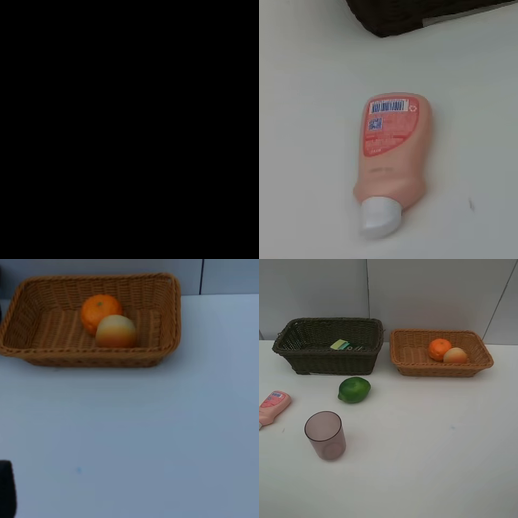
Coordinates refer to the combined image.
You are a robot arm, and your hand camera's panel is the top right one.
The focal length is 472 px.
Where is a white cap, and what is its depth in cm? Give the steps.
Location: (381, 216)
Edges: (381, 196), (381, 237)
Apparent size = 237 − 196 = 41 px
Actual size ≈ 3.0 cm
Distance from the camera = focal length × actual size ÷ apparent size = 472 × 3.0 ÷ 41 = 34.5 cm
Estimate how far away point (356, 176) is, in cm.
40.9
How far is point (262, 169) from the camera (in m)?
0.427
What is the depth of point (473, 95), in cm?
45.0
